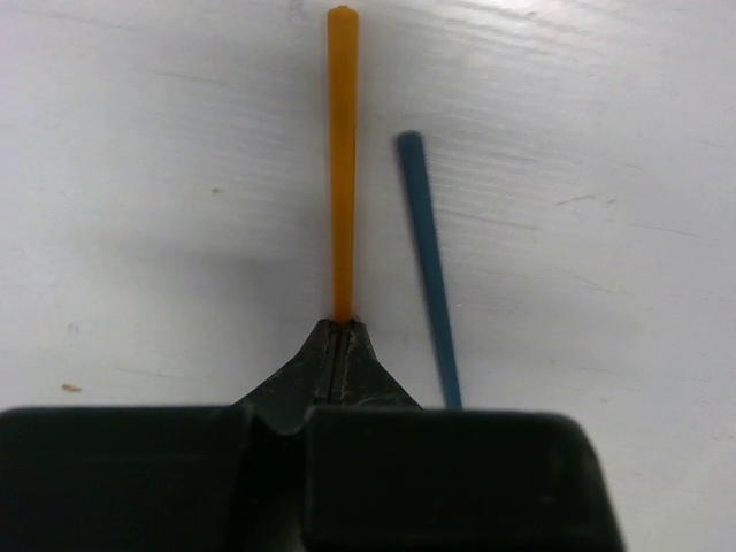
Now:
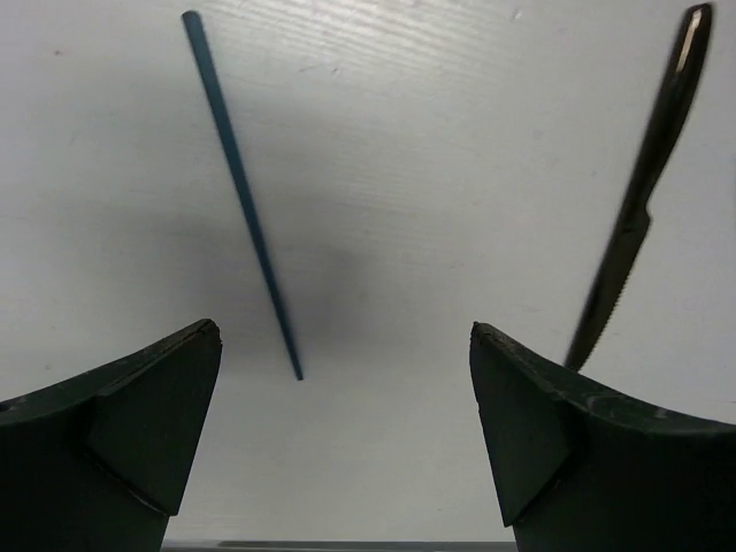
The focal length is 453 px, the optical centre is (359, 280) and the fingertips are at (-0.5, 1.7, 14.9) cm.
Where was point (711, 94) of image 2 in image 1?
out of view
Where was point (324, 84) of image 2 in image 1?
[593, 220]
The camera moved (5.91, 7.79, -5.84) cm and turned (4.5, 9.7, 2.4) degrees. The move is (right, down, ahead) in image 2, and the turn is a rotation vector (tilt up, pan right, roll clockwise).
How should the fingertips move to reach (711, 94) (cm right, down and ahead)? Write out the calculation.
Same point in image 1: out of view, so can't triangulate
Depth ≈ 22.6 cm
Right of the camera ≈ 17.8 cm
Down from the camera ≈ -9.4 cm
From the fingertips = (right, down, depth) - fingertips = (17.8, -9.4, 22.6) - (-0.5, 1.7, 14.9) = (18.3, -11.1, 7.7) cm
Would the fingertips close on that exact spot? no
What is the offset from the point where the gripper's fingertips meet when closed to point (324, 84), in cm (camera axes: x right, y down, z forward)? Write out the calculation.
Same point in image 1: (593, 220)
Lens distortion: small
With the camera's turn undone = (593, 220) rotated by (-4.5, -9.7, -2.4) degrees = (500, 251)
Disparity in x = 500 - 324 = 176 px
Pixels from centre = 500 - 359 = 141 px
Depth = (focal length · move right - pixels from centre · move ahead) / disparity = (453 · 5.91 - 141 · (-5.84)) / 176 = (2677.23 - (-823.44)) / 176 = 3500.67 / 176 = 19.9 cm
Right of the camera = (x - centre x) · depth / focal length = (324 - 359) · 19.9 / 453 = -1.5 cm
Down from the camera = (y - centre y) · depth / focal length = (84 - 280) · 19.9 / 453 = -8.6 cm
From the fingertips = (right, down, depth) - fingertips = (-1.5, -8.6, 19.9) - (-0.5, 1.7, 14.9) = (-1.0, -10.3, 5.0) cm
Would the fingertips close on that exact spot? no
